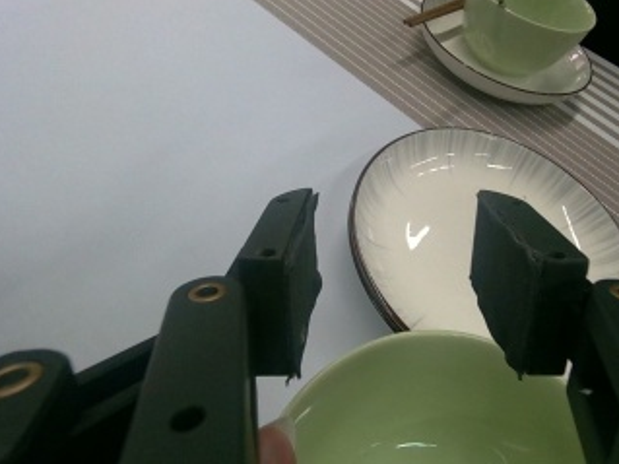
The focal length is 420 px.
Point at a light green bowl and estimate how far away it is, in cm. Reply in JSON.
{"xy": [422, 400], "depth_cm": 15.4}
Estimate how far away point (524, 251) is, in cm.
8.1
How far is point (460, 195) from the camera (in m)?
0.29
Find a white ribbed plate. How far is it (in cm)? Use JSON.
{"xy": [423, 177], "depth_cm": 28.6}
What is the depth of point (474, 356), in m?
0.15
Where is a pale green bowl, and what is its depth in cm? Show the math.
Location: (521, 32)
Opposite edges: (466, 36), (583, 36)
Apparent size = 583 - 466 = 117 px
Real size ≈ 10.1 cm
Distance from the camera = focal length * real size / apparent size = 420 * 10.1 / 117 = 36.3 cm
